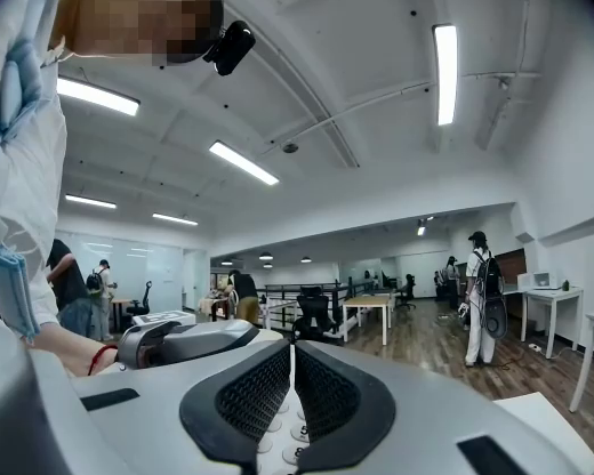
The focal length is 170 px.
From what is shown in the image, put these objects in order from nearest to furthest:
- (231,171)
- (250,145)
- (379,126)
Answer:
(379,126)
(250,145)
(231,171)

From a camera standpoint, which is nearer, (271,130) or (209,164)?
(271,130)

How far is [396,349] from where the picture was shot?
203.6 centimetres

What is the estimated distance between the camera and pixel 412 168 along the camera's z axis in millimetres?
2628

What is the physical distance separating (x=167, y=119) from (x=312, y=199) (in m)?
3.015

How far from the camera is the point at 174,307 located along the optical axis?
4.046 m

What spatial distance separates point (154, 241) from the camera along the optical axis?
4.019 meters

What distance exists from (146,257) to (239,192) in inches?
123.95

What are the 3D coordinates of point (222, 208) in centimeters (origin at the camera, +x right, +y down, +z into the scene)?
(-230.8, -93.1, 508.6)

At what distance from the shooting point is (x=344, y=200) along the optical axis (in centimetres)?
325.6

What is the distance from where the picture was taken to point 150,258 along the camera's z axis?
3865mm

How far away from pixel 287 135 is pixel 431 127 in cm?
234.9

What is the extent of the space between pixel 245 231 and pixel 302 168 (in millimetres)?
2260

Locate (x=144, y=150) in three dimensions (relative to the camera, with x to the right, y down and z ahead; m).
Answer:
(-2.887, -1.754, 2.494)

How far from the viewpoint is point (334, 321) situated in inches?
100.94

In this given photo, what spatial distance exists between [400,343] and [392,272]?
375.0 cm

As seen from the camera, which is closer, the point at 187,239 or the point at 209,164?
the point at 209,164

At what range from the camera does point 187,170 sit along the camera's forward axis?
3.321 meters

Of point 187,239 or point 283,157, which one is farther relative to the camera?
point 187,239

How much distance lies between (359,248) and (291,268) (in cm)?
236.0

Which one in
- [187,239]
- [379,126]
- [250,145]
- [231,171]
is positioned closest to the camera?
[379,126]

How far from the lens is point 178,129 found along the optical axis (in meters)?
2.303

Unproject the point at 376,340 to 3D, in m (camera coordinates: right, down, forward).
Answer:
(1.384, 1.751, 2.509)
